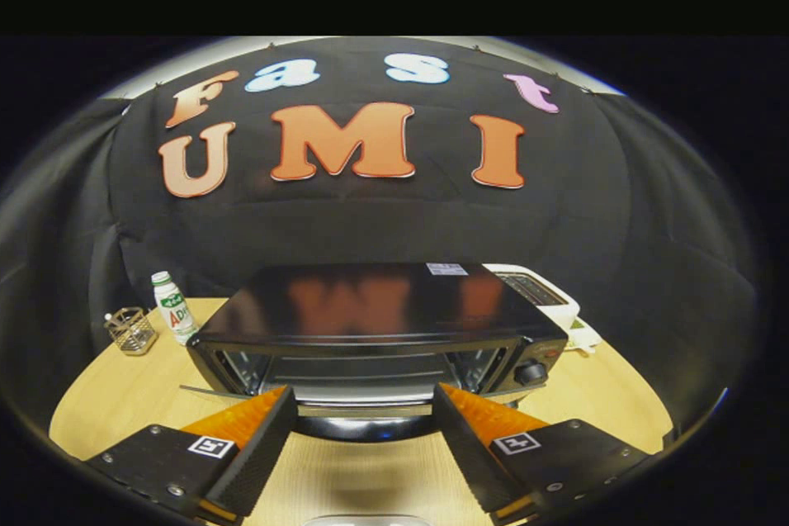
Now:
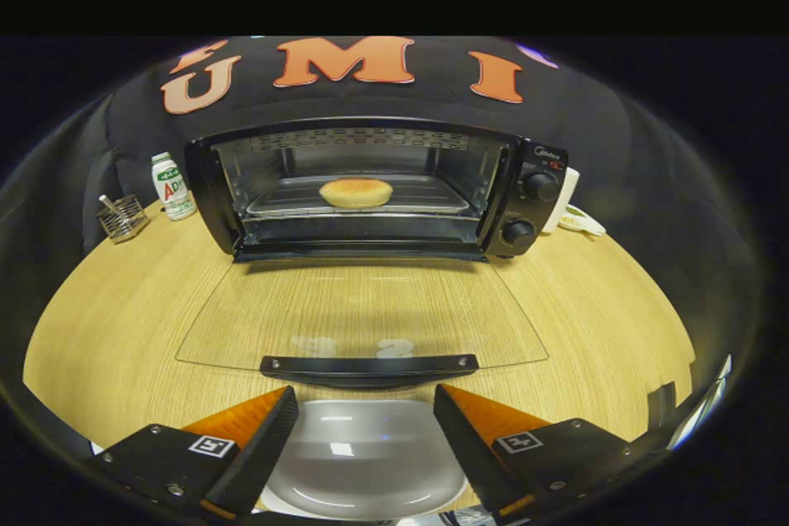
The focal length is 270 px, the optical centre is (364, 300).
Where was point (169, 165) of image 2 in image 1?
[171, 290]
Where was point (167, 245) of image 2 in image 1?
[178, 382]
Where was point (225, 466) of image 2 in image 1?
on the gripper
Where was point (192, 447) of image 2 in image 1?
on the gripper
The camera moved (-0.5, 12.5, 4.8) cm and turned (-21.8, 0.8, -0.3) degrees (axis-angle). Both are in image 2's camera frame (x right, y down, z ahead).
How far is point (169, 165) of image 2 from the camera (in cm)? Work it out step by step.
Match in image 1: (171, 290)
Lens distortion: too large to triangulate
Depth by eye ~ 34.7 cm
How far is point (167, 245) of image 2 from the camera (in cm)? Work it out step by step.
Match in image 1: (178, 382)
Lens distortion: too large to triangulate
Depth by eye ~ 36.6 cm
